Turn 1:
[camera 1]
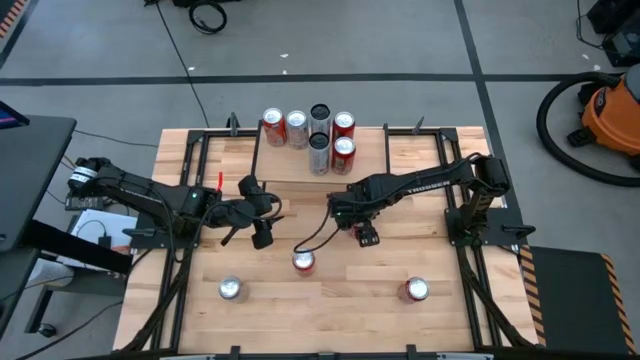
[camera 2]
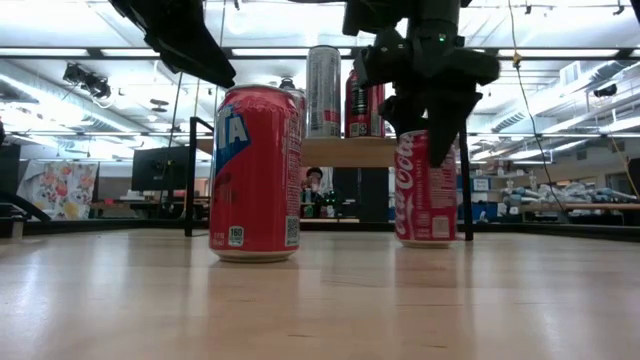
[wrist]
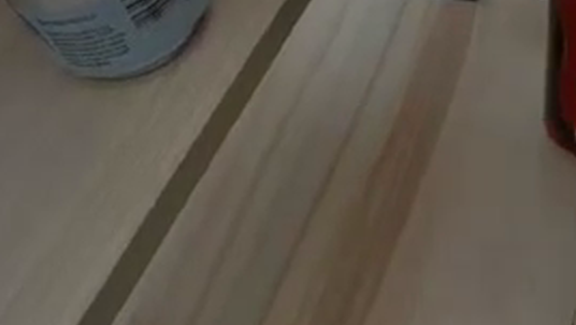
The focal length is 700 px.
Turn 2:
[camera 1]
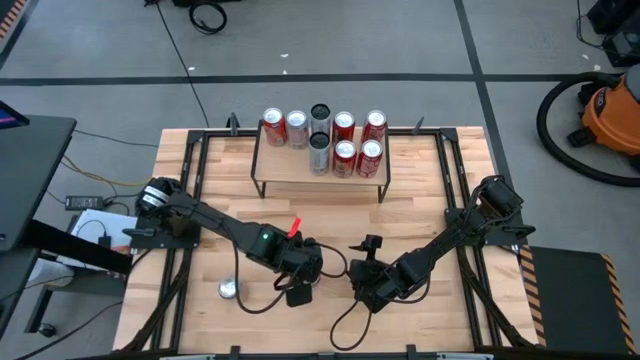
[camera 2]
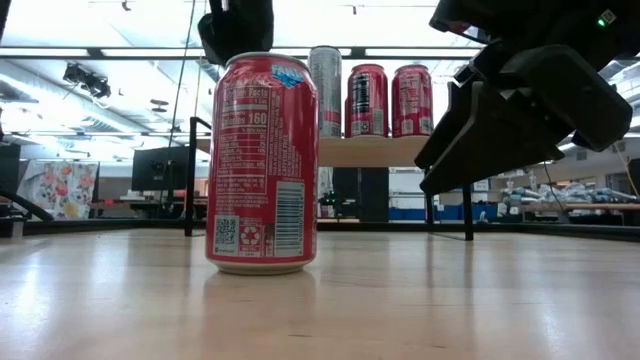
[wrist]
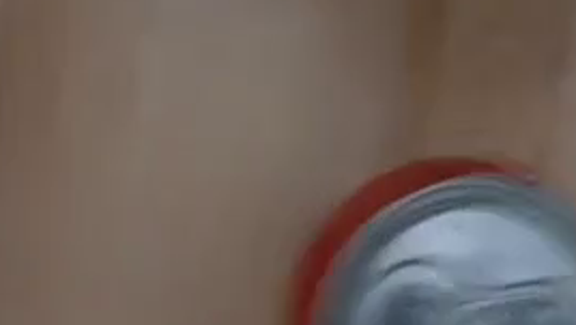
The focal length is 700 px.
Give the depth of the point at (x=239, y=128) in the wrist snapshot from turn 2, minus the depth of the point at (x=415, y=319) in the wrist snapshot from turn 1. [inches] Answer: -3.0 inches
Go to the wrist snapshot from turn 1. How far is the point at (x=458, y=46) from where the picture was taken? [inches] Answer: 16.4 inches
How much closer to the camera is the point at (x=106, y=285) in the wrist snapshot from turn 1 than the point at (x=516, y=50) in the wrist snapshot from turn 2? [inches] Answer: 2.0 inches
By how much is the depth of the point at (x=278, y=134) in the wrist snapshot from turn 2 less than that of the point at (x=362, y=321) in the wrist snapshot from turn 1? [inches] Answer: 3.3 inches
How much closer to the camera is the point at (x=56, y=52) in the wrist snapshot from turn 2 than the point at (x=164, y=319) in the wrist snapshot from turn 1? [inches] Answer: 4.4 inches
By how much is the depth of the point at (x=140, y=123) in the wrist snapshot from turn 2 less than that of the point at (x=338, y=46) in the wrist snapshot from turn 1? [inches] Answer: 8.1 inches
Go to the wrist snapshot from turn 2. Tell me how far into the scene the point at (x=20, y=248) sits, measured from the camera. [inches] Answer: 9.2 inches
